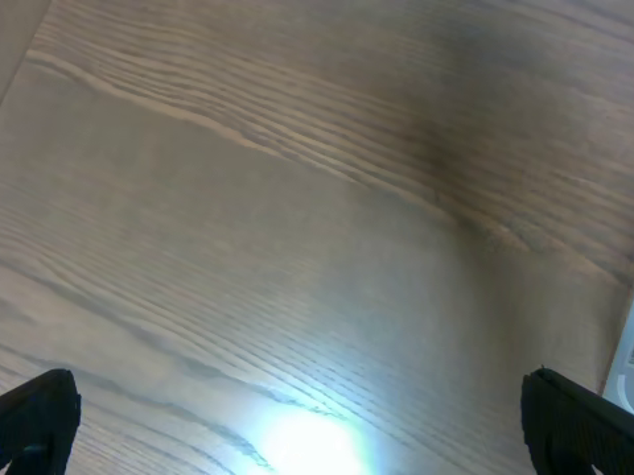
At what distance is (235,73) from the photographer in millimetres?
401

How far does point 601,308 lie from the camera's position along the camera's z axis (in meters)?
0.34

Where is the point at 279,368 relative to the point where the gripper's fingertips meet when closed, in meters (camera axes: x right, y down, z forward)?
(-0.029, 0.076, 0.262)

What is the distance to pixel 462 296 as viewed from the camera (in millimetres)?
349

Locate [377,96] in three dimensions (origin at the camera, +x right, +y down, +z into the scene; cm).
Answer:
(5.3, -12.5, 38.2)

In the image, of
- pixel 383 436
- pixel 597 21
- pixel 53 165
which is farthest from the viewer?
pixel 53 165

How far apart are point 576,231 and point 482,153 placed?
0.10 metres

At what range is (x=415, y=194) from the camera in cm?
36.5

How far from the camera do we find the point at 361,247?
1.194 ft

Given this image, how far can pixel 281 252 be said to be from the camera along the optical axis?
371 millimetres

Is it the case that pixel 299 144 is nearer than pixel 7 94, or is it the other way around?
pixel 299 144

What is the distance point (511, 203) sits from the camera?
355 mm

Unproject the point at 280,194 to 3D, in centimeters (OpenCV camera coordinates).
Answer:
(-3.2, -3.8, 37.9)

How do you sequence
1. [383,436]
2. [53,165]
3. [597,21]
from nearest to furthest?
1. [383,436]
2. [597,21]
3. [53,165]

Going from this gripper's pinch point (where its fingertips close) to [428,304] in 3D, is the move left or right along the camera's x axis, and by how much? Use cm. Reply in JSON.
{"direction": "right", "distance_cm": 9.3}

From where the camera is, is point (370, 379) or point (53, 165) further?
point (53, 165)

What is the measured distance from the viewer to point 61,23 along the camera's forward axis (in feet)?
1.42

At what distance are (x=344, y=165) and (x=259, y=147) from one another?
0.258ft

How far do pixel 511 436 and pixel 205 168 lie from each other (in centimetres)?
33.8

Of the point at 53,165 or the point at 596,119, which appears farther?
the point at 53,165

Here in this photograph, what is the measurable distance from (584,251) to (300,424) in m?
0.27

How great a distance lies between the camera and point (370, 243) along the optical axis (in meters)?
0.36

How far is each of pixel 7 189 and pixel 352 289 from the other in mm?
347

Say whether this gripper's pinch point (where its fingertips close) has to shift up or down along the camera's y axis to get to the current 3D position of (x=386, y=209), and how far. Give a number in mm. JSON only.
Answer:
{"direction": "up", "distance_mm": 58}

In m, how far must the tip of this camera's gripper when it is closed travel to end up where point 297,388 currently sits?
0.27

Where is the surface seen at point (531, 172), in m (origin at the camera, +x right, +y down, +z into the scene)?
(0.178, -0.054, 0.357)

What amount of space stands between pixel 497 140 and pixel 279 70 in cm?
20.4
